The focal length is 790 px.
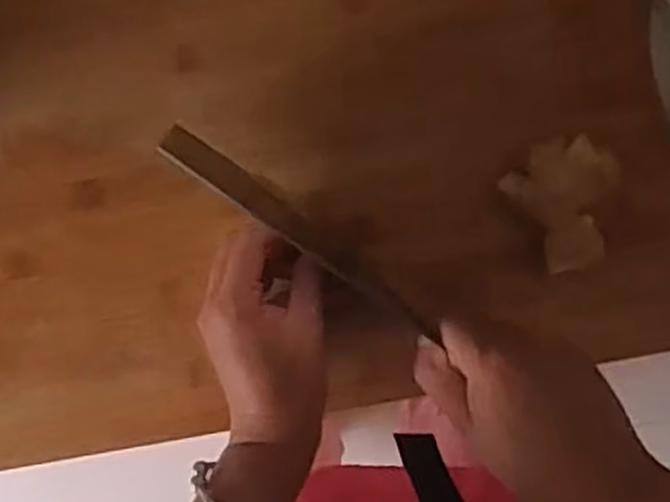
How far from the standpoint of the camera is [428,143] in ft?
1.684

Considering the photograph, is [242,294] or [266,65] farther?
[266,65]

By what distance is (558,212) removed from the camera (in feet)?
1.633

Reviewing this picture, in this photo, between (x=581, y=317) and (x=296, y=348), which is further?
(x=581, y=317)

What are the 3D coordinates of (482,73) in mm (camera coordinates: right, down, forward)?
(92, -114, 505)

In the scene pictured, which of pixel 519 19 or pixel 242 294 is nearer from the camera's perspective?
pixel 242 294

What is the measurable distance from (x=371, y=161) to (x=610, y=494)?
232 millimetres

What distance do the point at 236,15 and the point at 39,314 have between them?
0.233m

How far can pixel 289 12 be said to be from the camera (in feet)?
1.591

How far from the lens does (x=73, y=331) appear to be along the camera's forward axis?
513mm

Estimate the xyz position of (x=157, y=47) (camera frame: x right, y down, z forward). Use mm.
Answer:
(-114, -130, 487)

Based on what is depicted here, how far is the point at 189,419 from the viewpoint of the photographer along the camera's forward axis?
1.766 feet

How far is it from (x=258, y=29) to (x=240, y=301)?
0.172m

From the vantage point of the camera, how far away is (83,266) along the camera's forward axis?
0.504 m

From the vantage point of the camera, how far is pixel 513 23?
49.7 cm

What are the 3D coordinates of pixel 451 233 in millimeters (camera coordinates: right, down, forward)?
(74, -13, 522)

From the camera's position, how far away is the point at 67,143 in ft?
1.608

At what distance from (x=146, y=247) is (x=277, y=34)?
0.162 m

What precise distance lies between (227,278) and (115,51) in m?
0.165

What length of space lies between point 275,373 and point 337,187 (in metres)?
0.136

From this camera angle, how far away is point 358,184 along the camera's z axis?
51.6cm
